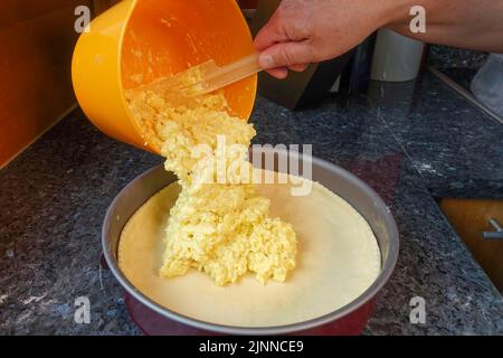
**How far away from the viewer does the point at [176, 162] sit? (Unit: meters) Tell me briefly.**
The point at [176, 162] appears at a camera distance of 0.650 meters.

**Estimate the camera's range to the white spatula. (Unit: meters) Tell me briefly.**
In this image, the depth of the white spatula is roughly 0.692 meters.

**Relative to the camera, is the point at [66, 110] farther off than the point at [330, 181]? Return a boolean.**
true

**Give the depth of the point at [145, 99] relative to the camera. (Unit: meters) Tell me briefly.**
The distance from the camera to the point at [145, 99] is 0.652 meters.

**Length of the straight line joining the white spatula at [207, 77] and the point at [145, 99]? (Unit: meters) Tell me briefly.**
The white spatula at [207, 77] and the point at [145, 99] sit about 0.072 meters from each other.

